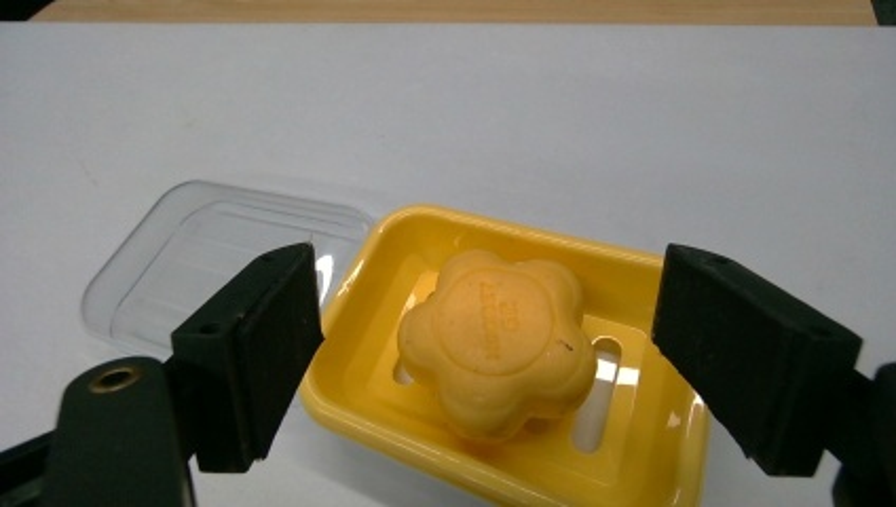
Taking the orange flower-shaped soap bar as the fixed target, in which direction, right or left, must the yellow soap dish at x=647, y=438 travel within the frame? left
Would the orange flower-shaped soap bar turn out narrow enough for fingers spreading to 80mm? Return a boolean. True
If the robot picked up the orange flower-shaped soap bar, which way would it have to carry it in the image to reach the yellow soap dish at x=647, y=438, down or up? down
